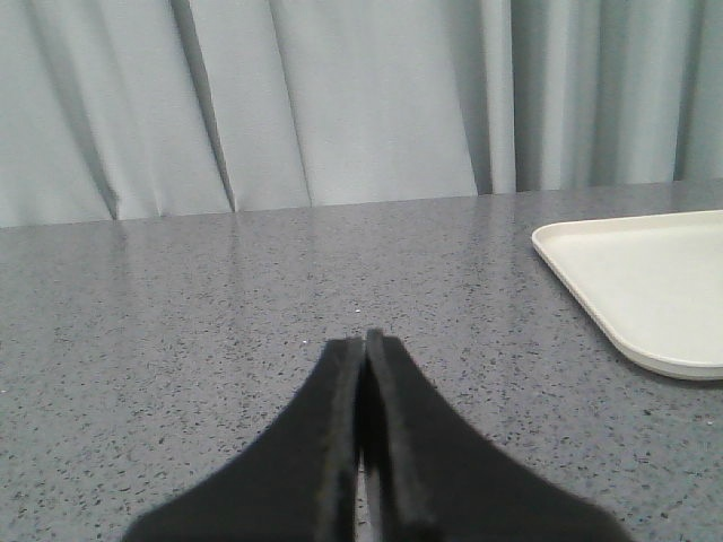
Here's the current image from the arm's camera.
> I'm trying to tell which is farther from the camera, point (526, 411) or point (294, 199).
Depth comparison of point (526, 411) and point (294, 199): the farther is point (294, 199).
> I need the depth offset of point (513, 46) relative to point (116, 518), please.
Along the optical axis, point (513, 46) is offset behind point (116, 518) by 0.369 m.
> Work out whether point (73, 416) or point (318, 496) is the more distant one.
For point (73, 416) versus point (318, 496), the deeper object is point (73, 416).
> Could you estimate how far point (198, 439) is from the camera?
The range from the camera to point (198, 439) is 0.256 m.
